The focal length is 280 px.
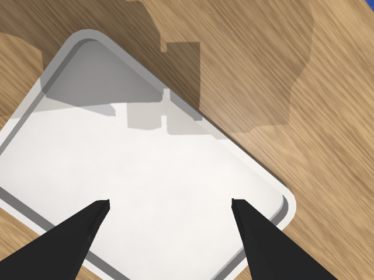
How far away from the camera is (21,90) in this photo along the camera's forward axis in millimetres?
250

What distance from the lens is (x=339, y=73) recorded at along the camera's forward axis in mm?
248

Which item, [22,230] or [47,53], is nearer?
[47,53]

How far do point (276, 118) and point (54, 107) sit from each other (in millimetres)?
198

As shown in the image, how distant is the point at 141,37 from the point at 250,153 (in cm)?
14.0

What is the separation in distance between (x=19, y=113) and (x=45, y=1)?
0.313 ft

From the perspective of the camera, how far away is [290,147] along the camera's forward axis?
26.0cm

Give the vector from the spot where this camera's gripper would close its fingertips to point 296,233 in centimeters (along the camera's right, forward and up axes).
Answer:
(11.5, 13.7, -6.0)

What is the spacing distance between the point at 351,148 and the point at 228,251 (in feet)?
0.49

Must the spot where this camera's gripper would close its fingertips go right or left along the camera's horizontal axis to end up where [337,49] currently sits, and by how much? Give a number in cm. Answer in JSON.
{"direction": "right", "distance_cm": 13.7}

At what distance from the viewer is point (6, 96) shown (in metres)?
0.25

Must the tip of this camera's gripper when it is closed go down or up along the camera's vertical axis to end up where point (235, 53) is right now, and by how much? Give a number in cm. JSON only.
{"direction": "up", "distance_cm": 10.6}

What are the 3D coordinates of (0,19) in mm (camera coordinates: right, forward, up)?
(-157, 238, 101)

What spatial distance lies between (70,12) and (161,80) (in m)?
0.09

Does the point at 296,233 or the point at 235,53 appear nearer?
the point at 235,53

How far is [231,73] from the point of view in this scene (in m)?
0.25

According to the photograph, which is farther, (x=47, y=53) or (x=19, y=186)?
(x=19, y=186)

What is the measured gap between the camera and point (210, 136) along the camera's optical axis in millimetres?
255

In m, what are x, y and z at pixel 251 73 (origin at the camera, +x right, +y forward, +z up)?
(0.057, 0.247, 0.058)

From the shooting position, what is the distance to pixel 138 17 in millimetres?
238

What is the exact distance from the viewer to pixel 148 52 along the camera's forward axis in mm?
244

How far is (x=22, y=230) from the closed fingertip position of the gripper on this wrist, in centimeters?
21.0

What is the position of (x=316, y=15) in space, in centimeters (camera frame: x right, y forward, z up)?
(10.9, 23.8, 10.5)

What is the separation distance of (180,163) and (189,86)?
2.71 inches

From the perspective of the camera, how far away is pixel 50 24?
0.784ft
